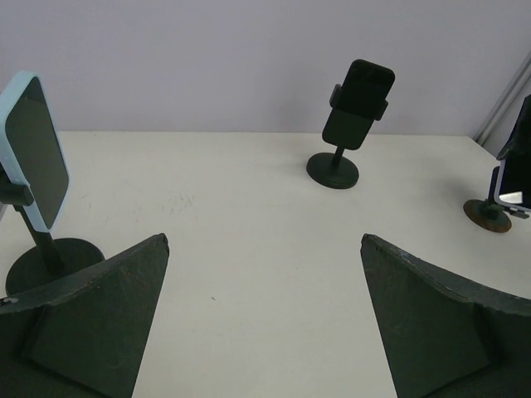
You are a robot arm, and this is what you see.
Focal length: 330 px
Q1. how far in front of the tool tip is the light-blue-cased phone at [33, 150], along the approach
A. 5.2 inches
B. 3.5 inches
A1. A

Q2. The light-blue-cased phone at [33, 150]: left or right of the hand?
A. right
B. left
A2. B

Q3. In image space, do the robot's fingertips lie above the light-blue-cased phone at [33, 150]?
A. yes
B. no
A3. B

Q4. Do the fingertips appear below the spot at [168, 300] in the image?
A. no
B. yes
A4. A

